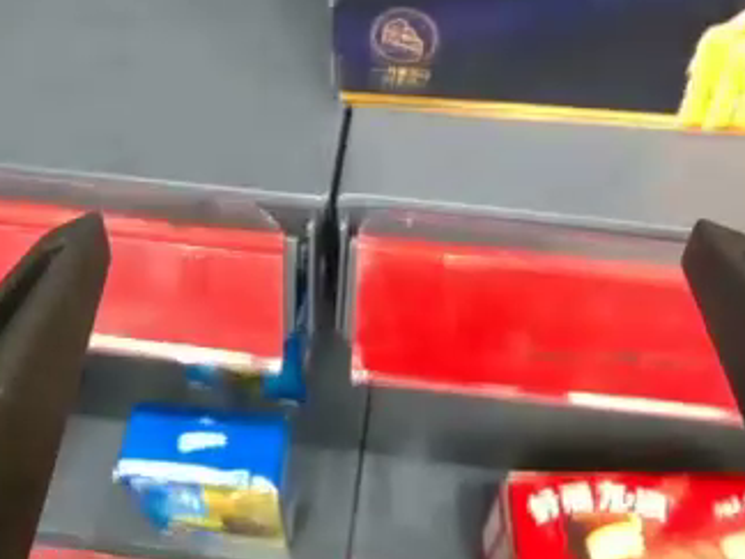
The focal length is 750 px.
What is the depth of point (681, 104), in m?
0.199
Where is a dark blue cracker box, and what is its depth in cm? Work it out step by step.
Position in the image: (201, 461)
Opposite edges: (119, 464), (284, 479)
Size in the image = sqrt((284 - 119)**2 + (479 - 464)**2) = 166 px
Physical size ~ 10.1 cm
Distance = focal length * physical size / size in the image = 750 * 10.1 / 166 = 45.6 cm
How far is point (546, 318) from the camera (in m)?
0.190
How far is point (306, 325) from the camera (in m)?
0.213
